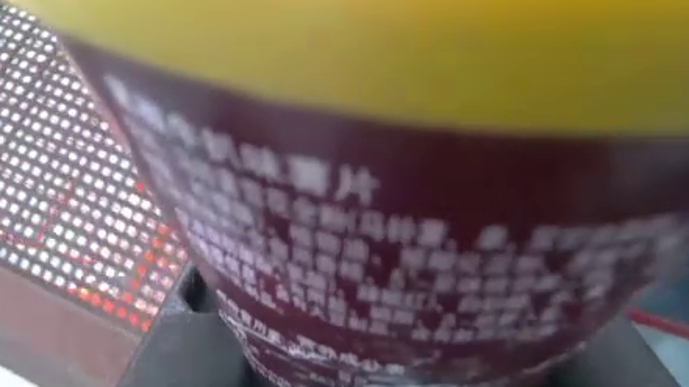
Q: Which is at a greater distance from the camera, the spot at pixel column 113, row 230 or the spot at pixel column 105, row 362?
A: the spot at pixel column 113, row 230
Q: what is distance between the spot at pixel column 36, row 205 and the spot at pixel column 97, row 295
Measure in centimetres.
A: 8.5 cm
Q: What is the depth value of the spot at pixel column 97, row 295? Measure in centimetres.
A: 35.4 cm
Q: From where this photo was taken, how far away is the spot at pixel column 36, row 334? Measure in centimetres.
A: 32.0 cm
Q: How much distance separates the camera from the spot at pixel column 14, row 216? Measure in centimetres.
A: 36.8 cm
Q: Depth of the spot at pixel column 36, row 205 from the viewer? Measure in centimetres.
A: 37.0 cm
Q: Give the depth of the spot at pixel column 83, row 289 relative to the camera. Measure in centimetres.
A: 35.5 cm
